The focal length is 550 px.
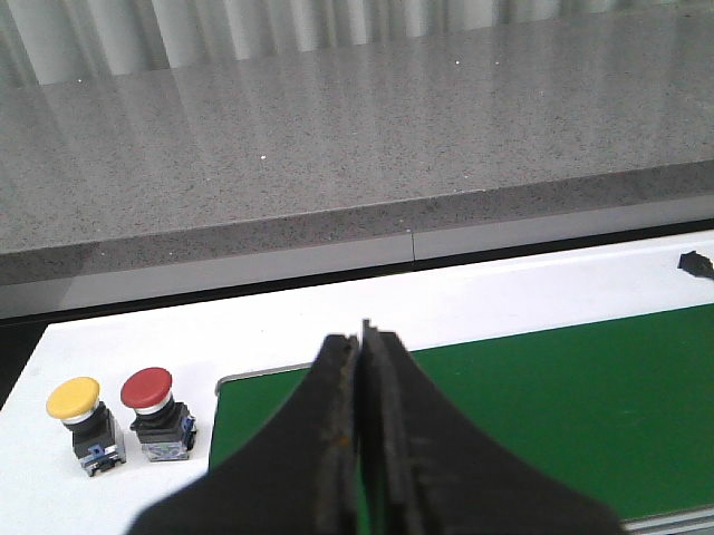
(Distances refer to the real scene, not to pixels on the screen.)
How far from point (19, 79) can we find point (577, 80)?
104.4 cm

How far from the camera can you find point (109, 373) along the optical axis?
0.541 metres

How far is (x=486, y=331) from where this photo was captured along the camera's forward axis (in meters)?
0.528

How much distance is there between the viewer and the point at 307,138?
28.76 inches

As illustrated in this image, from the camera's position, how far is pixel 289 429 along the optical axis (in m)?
0.072

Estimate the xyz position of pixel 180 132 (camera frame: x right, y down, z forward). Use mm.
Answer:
(-260, -162, 804)

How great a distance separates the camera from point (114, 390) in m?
0.522

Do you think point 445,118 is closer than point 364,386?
No

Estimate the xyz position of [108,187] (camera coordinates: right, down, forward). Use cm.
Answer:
(-30.3, -6.7, 66.8)

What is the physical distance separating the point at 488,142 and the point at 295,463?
0.633 metres

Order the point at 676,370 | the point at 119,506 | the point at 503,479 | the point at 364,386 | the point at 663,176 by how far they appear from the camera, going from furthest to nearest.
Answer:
the point at 663,176
the point at 119,506
the point at 676,370
the point at 364,386
the point at 503,479

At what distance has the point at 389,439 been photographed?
2.88 inches

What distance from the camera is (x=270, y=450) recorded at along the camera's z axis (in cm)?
6.7

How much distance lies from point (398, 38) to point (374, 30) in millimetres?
52

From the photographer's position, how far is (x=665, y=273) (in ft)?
1.866

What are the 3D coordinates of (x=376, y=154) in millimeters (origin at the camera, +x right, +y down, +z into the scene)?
(22, -107, 662)

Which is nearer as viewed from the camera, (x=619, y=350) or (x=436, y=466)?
(x=436, y=466)

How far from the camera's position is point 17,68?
109.0cm

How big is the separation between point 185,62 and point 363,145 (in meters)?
0.587

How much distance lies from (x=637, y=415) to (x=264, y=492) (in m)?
0.365

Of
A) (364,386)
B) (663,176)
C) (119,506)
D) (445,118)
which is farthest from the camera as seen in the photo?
(445,118)

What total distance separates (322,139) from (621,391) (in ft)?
1.562
